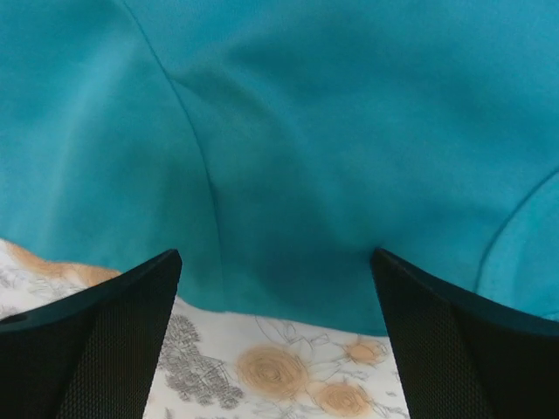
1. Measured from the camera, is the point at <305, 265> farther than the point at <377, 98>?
Yes.
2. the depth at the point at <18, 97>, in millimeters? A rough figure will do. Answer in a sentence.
The camera's distance to the point at <18, 97> comes out to 145 mm.
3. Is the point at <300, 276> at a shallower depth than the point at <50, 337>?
No.
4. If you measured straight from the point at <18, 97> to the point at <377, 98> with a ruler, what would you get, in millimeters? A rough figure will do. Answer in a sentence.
The estimated distance from the point at <377, 98> to the point at <18, 97> is 149 mm.
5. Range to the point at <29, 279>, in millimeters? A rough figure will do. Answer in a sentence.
The camera is separated from the point at <29, 279> by 197 mm.
